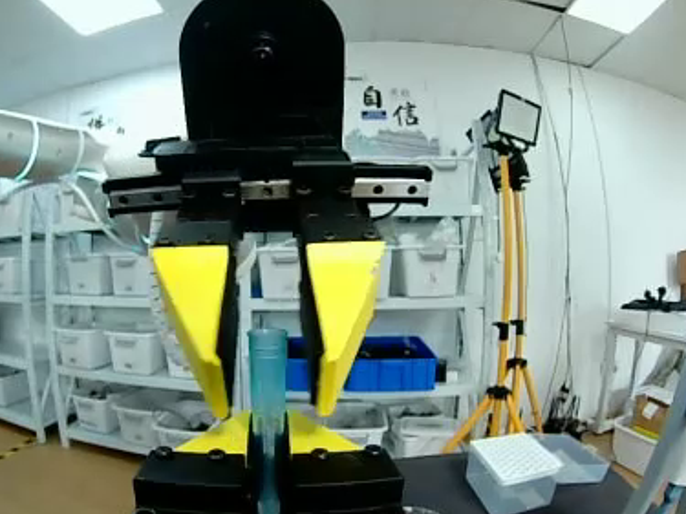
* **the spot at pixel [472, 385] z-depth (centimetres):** 172.4
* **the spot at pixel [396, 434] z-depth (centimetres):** 178.1
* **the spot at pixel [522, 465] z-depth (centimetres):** 42.9
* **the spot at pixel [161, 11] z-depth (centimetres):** 173.5
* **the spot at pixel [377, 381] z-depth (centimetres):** 164.3
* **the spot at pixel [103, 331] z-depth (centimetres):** 180.7
